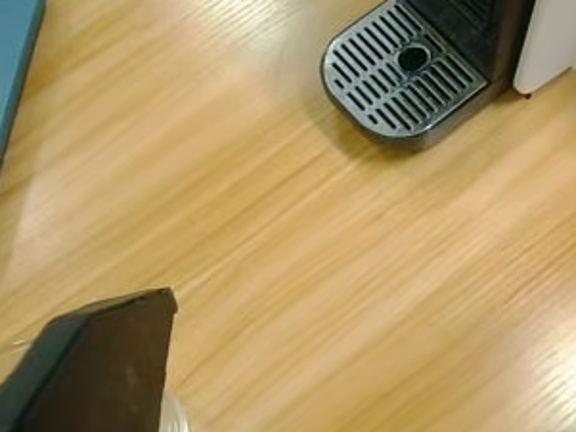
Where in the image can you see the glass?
(171, 427)

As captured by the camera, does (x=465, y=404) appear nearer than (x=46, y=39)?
Yes

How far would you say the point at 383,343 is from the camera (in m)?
0.306

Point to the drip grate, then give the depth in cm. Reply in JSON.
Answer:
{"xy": [408, 69], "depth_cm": 35.1}

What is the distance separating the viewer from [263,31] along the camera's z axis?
0.410m

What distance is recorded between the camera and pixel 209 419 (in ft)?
1.001

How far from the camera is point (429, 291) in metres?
0.315

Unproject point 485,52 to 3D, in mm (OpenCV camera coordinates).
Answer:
(110, -91, 327)

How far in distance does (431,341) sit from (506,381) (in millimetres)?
47

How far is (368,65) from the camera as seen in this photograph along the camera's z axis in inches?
14.01

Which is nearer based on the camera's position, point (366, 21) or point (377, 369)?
point (377, 369)

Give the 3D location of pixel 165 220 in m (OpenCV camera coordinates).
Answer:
(-0.071, 0.004, 0.362)

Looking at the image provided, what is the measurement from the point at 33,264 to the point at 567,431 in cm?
31.8

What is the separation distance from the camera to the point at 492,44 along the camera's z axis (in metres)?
0.317

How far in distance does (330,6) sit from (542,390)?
0.284 meters

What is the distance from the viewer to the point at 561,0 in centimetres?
29.3

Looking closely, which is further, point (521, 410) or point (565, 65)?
point (565, 65)

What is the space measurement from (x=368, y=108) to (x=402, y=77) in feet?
0.095

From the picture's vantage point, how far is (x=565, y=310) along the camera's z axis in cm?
29.6
